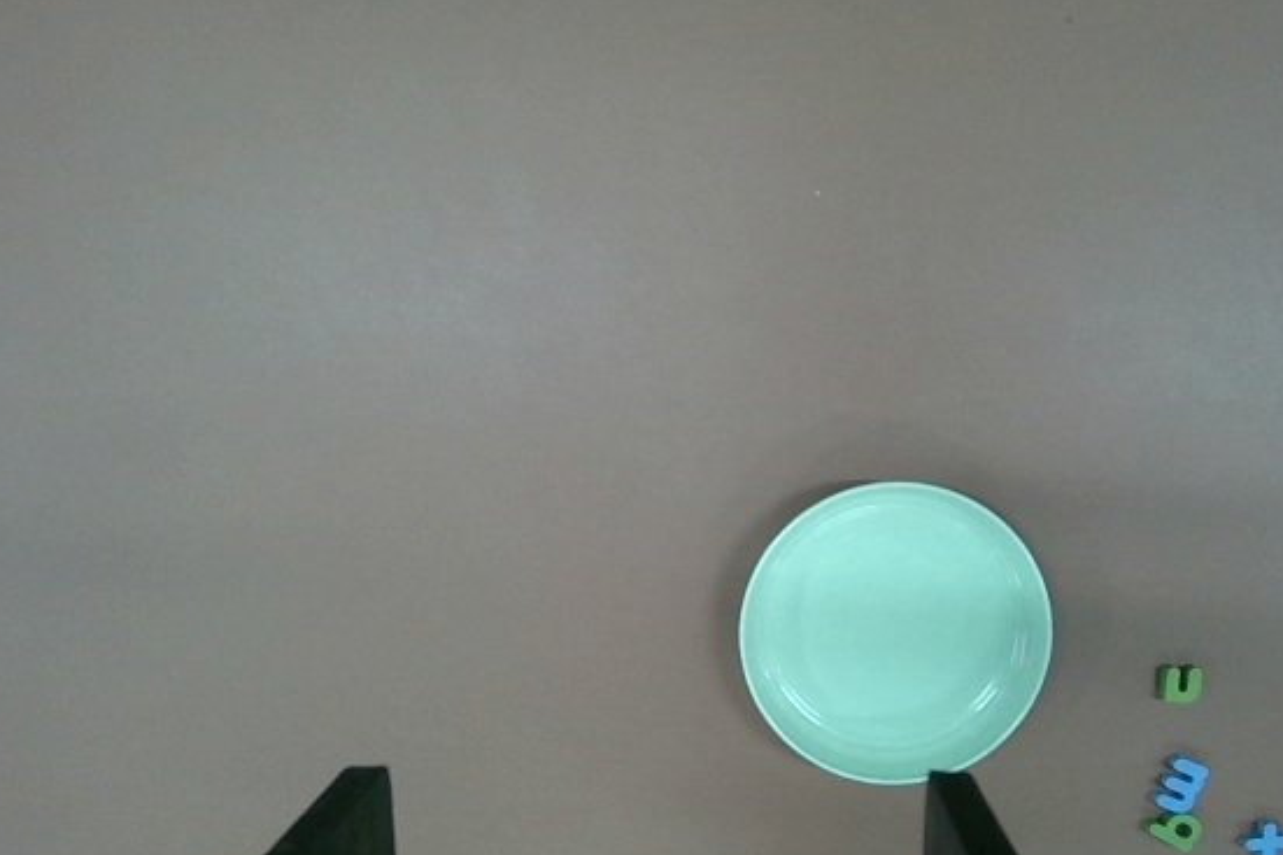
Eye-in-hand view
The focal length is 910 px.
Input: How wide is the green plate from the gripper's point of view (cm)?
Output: 19.9cm.
